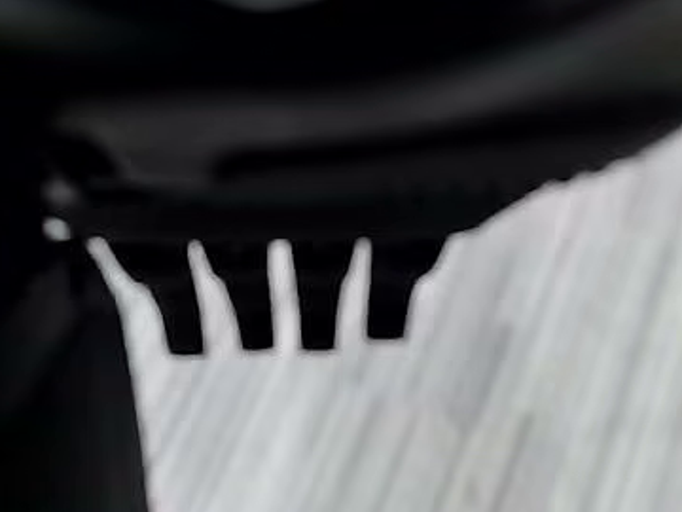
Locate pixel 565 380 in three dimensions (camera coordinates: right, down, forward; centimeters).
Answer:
(25.8, 14.4, 65.9)

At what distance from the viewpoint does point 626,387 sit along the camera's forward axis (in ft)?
2.119

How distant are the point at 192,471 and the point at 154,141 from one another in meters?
0.692

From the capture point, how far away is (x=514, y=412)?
0.648 meters

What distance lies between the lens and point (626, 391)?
64.3 centimetres

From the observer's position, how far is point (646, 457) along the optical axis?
60.3 cm

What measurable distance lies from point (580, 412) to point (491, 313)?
0.501 ft

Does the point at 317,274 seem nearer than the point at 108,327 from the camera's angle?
No

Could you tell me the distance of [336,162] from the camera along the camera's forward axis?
0.068 meters

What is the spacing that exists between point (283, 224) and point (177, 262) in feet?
0.111

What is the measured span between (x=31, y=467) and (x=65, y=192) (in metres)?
0.036

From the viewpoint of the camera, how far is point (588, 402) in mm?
643

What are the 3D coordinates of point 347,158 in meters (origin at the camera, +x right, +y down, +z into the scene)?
(0.001, -0.011, 0.068)

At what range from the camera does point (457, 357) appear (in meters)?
0.691

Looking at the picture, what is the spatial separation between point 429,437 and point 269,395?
0.205m

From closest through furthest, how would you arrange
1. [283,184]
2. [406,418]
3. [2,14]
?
[2,14] → [283,184] → [406,418]

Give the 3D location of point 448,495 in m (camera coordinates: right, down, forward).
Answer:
(0.120, 0.267, 0.611)

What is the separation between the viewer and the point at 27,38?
51 mm

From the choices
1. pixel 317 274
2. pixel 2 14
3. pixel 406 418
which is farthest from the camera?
pixel 406 418

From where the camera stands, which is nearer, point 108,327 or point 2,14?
point 2,14

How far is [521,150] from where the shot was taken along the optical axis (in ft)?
0.233

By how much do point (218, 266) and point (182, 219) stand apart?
0.085 feet

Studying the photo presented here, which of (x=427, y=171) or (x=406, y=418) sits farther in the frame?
(x=406, y=418)
